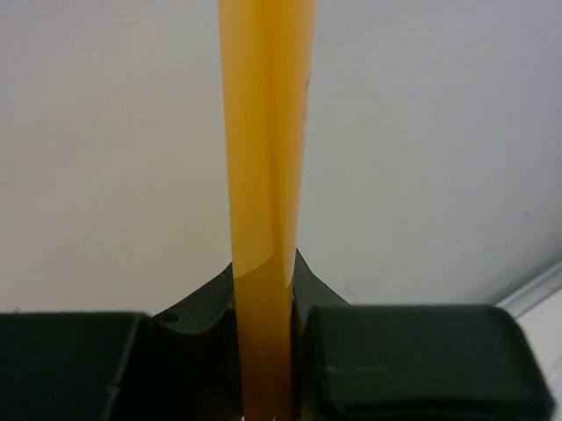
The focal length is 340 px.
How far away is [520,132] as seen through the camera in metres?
0.563

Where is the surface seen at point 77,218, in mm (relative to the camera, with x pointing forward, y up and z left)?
(362, -4, 219)

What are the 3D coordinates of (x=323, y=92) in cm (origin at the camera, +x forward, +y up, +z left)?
(41.5, 14.9, -4.9)

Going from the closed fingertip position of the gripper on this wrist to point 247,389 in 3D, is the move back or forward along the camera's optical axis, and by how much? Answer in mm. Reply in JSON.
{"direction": "back", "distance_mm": 61}

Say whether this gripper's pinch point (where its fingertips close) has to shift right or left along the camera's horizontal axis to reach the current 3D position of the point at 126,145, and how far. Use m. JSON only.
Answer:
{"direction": "left", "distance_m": 0.157}

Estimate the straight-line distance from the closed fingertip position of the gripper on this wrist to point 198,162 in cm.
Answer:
26.6

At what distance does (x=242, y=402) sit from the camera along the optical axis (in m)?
0.089

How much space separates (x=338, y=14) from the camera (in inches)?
15.29

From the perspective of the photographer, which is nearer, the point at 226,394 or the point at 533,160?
the point at 226,394

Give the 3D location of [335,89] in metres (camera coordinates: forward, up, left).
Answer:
(0.419, 0.155, -0.064)

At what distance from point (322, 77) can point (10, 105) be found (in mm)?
318

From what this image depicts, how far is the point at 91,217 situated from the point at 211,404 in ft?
1.167

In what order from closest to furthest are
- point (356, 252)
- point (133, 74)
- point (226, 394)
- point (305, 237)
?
point (226, 394) < point (133, 74) < point (305, 237) < point (356, 252)

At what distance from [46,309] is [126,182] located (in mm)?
175

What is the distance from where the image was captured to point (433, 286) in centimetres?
62.3

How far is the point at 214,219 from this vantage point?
41.9cm

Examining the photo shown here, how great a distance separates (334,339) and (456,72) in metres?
0.544

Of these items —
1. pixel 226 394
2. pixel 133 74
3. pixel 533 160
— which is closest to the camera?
pixel 226 394

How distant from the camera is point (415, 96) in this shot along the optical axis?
1.526 feet

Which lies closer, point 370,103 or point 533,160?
point 370,103

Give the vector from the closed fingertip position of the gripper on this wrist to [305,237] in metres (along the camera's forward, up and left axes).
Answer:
(0.330, -0.014, -0.036)

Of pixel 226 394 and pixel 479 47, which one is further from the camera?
pixel 479 47

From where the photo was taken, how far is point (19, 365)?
0.032m

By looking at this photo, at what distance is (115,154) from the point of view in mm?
354

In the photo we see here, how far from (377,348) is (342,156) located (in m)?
0.440

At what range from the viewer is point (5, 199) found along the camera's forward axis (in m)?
0.333

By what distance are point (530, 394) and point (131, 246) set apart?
41.4 cm
